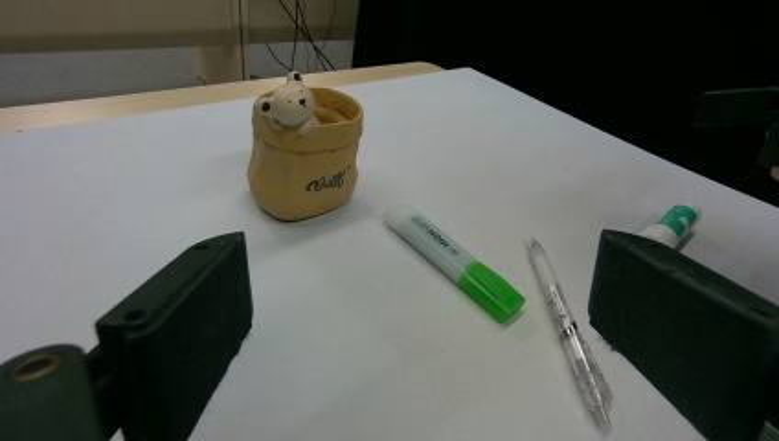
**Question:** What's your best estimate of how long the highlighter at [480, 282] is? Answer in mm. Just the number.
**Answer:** 121

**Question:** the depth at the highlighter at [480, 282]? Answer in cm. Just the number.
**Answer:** 26.5

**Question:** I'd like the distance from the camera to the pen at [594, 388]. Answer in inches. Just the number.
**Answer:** 8.8

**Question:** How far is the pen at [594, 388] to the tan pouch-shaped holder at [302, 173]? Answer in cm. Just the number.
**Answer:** 22.3

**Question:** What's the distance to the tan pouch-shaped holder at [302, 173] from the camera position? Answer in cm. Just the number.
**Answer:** 27.5

